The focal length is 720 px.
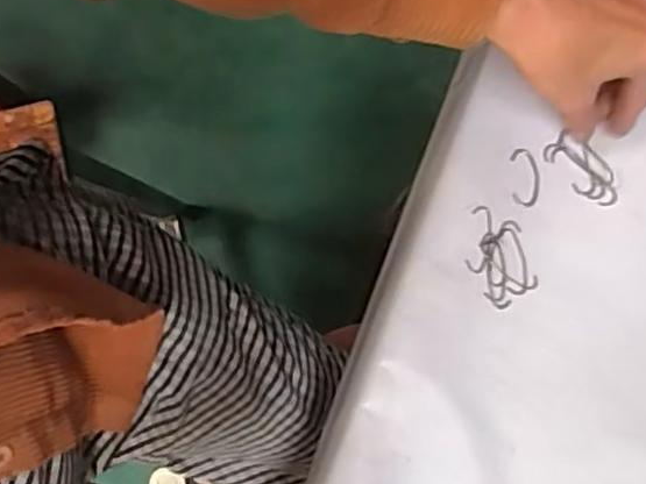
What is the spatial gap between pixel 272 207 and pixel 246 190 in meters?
0.057

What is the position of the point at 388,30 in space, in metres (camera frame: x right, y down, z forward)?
(0.031, -0.100, 0.333)

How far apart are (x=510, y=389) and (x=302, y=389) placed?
18.2 cm

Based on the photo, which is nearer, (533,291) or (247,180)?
(533,291)

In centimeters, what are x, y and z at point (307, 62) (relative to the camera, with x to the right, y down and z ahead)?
(-2.7, -32.2, 126.2)

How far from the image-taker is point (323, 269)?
4.044ft

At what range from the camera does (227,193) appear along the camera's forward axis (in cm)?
123.7

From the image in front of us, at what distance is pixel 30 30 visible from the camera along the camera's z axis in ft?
4.201

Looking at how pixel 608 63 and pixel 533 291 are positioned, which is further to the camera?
pixel 533 291

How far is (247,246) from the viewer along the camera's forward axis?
48.33 inches

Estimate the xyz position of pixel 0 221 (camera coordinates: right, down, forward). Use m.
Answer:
(-0.180, -0.012, 0.408)

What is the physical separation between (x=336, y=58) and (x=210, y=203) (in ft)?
1.109

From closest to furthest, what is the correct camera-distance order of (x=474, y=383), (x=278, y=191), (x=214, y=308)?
(x=474, y=383)
(x=214, y=308)
(x=278, y=191)

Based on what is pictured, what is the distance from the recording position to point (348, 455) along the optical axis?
1.377 feet

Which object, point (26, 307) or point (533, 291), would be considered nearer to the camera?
point (26, 307)

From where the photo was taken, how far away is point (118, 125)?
49.39 inches

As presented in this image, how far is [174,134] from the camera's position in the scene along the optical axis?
4.141ft

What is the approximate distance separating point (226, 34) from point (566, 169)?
3.159 ft

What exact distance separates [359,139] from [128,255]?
2.660ft

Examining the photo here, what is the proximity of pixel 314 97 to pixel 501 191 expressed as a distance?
0.865m

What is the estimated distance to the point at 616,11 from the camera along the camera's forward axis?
33.1 centimetres

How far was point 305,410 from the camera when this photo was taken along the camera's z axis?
1.819 feet

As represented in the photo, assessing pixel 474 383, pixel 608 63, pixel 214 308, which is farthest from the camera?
pixel 214 308
